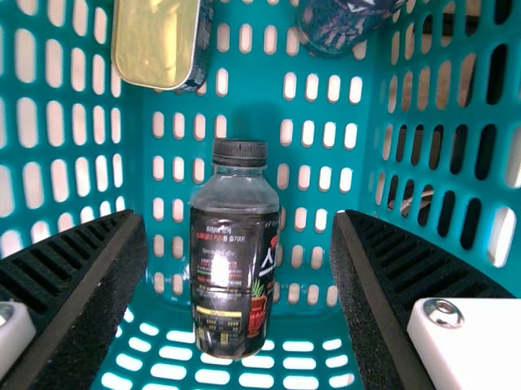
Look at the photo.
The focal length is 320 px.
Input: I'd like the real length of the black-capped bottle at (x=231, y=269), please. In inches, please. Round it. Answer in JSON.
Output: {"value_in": 6}
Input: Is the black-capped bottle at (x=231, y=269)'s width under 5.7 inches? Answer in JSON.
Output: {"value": true}
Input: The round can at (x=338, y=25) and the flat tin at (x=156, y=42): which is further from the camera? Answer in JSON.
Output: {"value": "flat tin"}
